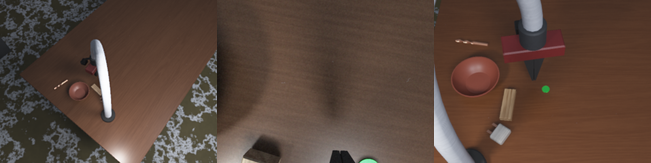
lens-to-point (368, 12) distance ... 14.0 centimetres
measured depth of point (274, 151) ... 15.2 centimetres
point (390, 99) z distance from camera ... 14.5 centimetres
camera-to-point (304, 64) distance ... 14.4 centimetres
